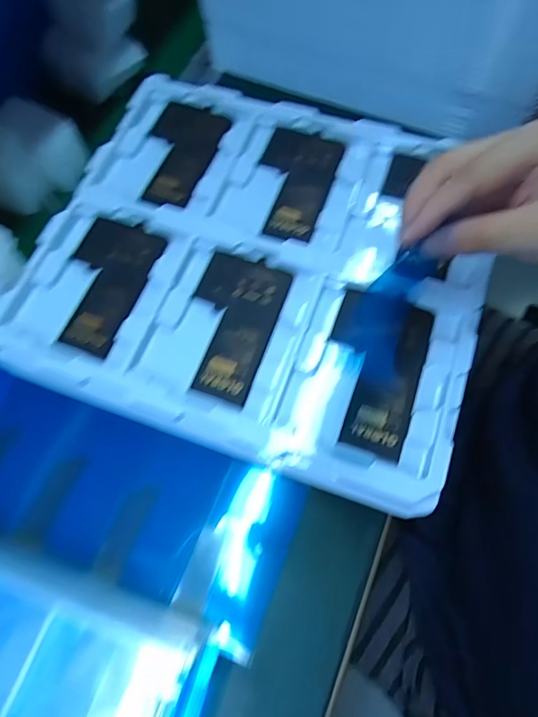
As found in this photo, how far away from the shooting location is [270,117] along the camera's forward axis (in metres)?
0.372

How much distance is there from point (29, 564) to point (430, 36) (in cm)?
48.3

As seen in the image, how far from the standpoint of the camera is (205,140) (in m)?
0.373

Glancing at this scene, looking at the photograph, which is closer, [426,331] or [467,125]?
[426,331]

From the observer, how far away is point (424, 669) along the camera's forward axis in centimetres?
35.1

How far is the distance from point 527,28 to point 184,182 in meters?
0.282

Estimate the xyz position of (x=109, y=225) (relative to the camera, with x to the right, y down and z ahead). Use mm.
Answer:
(-126, -105, 344)

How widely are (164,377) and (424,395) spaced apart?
0.561 feet

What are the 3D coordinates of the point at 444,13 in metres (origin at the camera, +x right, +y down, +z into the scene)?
(0.135, -0.264, 0.334)

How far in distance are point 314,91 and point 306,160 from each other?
0.445 feet

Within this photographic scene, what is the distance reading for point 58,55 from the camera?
425 millimetres

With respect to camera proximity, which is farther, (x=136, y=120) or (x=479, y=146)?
(x=136, y=120)

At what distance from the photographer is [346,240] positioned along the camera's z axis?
0.325 m

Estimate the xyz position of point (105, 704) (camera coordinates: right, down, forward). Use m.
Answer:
(-0.087, 0.184, 0.232)

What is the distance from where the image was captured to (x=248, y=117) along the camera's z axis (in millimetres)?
373

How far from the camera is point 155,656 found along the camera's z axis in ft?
0.790

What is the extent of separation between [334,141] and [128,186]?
17.5 cm

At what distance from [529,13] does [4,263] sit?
43.0cm

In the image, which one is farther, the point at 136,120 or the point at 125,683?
the point at 136,120

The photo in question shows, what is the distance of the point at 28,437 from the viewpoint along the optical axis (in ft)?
1.089

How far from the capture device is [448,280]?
0.303 meters

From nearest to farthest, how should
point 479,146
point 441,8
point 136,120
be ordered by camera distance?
1. point 479,146
2. point 441,8
3. point 136,120

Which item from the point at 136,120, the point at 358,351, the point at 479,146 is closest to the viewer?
the point at 479,146
